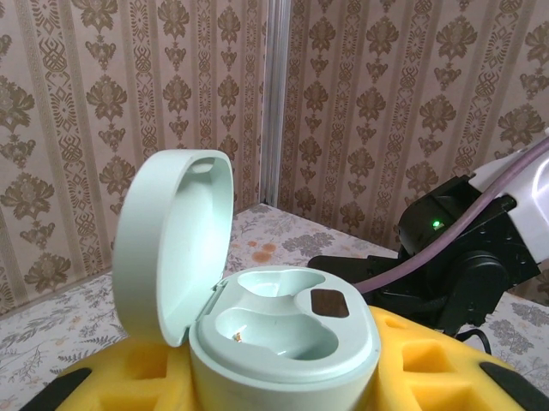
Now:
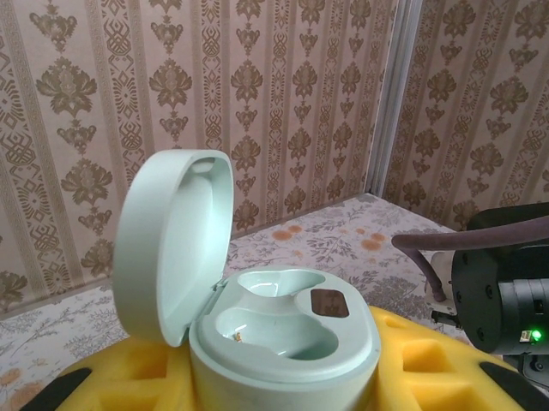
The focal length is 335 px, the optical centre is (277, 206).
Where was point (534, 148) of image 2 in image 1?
[396, 150]
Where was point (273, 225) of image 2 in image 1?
hidden
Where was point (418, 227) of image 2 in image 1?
[308, 232]
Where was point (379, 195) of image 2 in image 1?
[274, 204]
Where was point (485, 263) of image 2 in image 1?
moved
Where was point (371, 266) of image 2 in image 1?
hidden
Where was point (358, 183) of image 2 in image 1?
[251, 194]
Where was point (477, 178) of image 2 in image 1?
[356, 181]
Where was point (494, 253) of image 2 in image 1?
moved
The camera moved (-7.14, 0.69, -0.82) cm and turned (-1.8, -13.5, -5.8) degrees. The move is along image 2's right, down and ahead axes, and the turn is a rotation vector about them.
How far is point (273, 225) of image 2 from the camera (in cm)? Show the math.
Same point in image 1: hidden, so can't triangulate
Estimated depth ≈ 75.2 cm
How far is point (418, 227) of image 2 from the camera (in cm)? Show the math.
Same point in image 1: (308, 232)
Lens distortion: small
Corrected for the turn = (308, 232) rotated by (1.8, 13.5, 5.8) degrees = (388, 230)
Shift in x = 388 - 418 = -30 px
Pixels from centre = 388 - 277 = 111 px
Depth = (focal length × move right - pixels from centre × move ahead) / shift = (335 × (-7.14) - 111 × (-0.82)) / (-30) = (-2391.9 - (-91.02)) / (-30) = -2300.88 / (-30) = 76.7 cm
